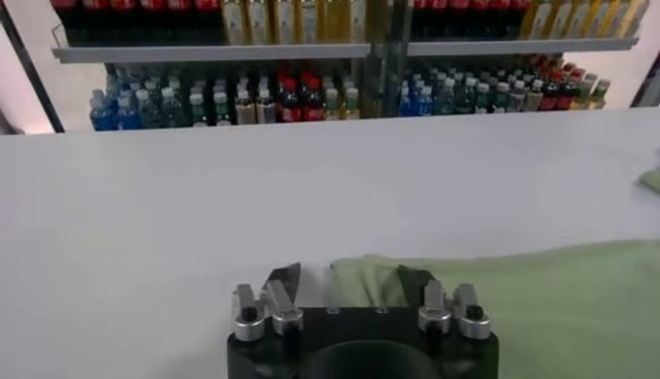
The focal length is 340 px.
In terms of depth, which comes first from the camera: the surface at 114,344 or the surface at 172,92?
That's the surface at 114,344.
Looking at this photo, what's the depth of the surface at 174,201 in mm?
Its depth is about 290 millimetres.
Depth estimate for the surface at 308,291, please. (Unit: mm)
Maybe 223 millimetres.
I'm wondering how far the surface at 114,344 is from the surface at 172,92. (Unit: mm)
Close to 993 millimetres.
